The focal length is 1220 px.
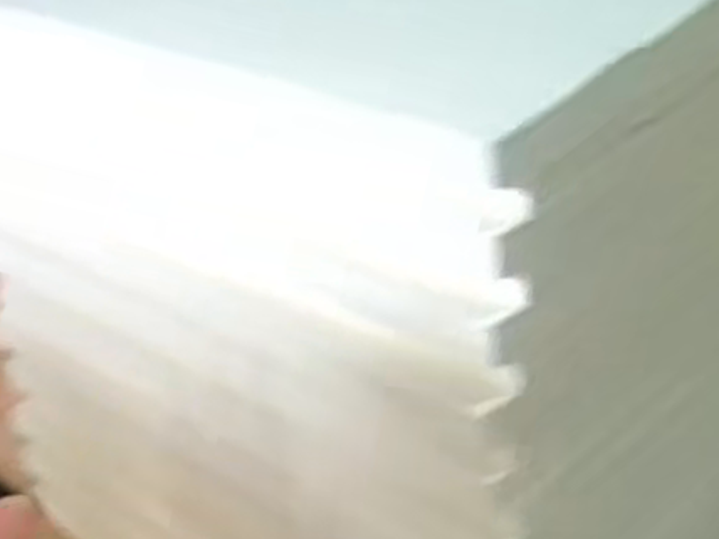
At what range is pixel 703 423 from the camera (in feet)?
1.773

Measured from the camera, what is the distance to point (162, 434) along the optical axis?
0.598m

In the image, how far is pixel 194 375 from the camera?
1.811ft

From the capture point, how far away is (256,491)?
1.812ft

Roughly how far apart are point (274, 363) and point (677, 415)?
17.3 cm

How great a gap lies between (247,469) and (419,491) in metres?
0.121

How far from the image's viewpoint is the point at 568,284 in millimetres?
419

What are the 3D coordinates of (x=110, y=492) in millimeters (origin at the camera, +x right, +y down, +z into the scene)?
(-142, 127, 677)

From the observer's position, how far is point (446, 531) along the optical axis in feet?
1.498

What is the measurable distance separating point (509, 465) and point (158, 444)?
23.4cm

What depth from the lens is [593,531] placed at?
1.618 feet

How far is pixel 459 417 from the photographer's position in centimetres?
41.9

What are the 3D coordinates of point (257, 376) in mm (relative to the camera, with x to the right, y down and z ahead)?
(-43, 46, 511)

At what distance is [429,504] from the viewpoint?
1.492 ft

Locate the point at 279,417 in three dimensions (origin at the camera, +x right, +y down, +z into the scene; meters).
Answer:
(-0.034, 0.063, 0.510)

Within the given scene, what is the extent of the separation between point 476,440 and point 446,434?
0.47 inches
